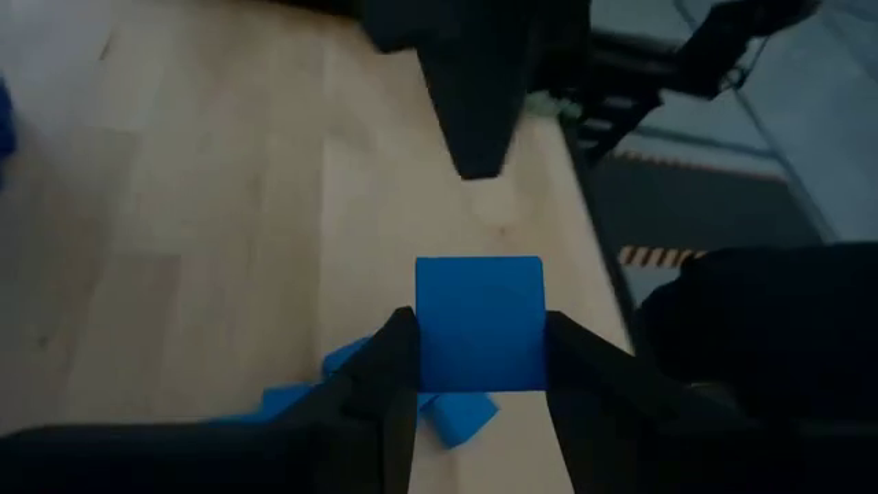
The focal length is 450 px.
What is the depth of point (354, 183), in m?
0.357
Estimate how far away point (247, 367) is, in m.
0.264
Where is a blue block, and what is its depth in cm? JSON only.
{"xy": [479, 323], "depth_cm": 9.8}
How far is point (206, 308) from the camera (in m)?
0.273
